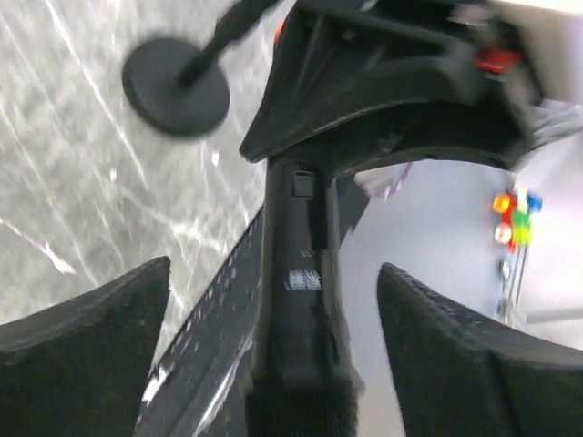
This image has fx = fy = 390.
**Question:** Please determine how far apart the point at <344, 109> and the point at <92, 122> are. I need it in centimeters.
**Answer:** Approximately 27.1 cm.

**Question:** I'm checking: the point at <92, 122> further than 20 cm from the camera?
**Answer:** Yes.

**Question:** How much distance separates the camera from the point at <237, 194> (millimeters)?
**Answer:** Approximately 427 mm.

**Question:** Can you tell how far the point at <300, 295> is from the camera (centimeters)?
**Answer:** Approximately 15.9 cm.

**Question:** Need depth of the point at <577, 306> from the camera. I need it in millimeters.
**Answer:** Approximately 1196 mm.

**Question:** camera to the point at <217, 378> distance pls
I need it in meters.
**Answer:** Approximately 0.372 m.

